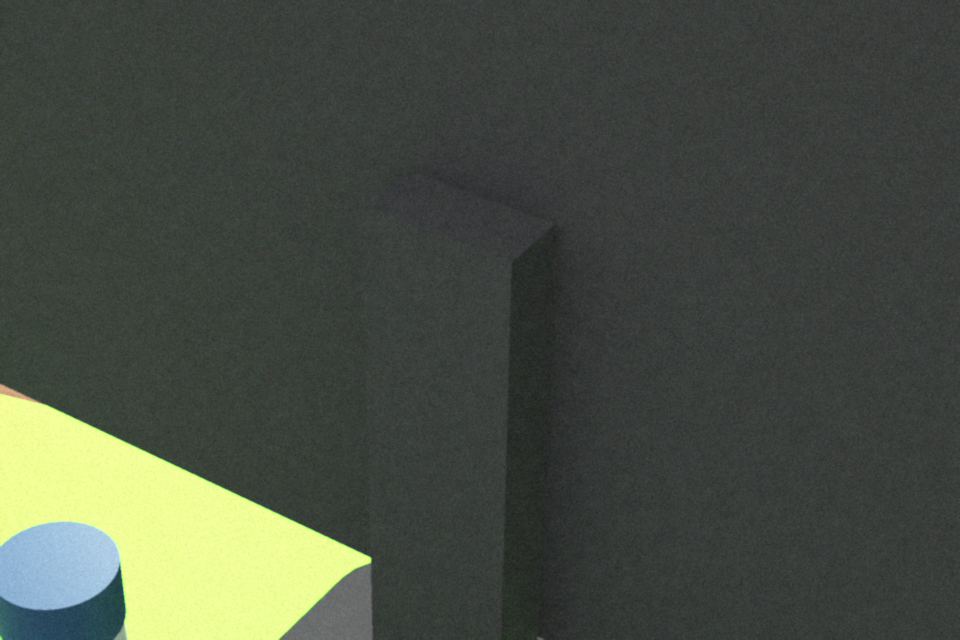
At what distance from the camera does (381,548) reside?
720 mm

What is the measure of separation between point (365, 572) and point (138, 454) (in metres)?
0.144

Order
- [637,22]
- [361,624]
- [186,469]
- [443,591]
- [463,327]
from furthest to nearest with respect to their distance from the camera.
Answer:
[361,624] > [186,469] > [443,591] > [463,327] > [637,22]

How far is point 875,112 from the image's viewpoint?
549 millimetres

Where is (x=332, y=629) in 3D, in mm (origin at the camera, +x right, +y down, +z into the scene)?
(-62, 131, 868)

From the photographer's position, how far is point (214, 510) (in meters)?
0.943

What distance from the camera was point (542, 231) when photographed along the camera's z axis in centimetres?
62.9

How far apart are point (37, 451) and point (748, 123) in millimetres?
505

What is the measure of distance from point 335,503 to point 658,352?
0.179 meters

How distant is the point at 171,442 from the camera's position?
806 millimetres

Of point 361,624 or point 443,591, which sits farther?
point 361,624

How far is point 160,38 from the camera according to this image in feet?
2.271

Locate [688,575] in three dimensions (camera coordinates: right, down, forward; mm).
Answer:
(69, 84, 680)

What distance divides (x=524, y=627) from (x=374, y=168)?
17.4 centimetres

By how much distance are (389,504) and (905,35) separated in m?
0.262

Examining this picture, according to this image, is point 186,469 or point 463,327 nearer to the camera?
point 463,327

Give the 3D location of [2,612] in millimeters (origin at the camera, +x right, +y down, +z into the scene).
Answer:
(-109, 67, 471)

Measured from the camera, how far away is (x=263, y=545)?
92.4 centimetres

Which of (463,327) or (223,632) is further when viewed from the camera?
(223,632)

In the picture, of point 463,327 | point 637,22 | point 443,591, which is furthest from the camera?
point 443,591

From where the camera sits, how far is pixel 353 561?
0.917 metres

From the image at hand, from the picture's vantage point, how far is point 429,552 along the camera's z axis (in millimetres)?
707

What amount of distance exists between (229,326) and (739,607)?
0.213 metres
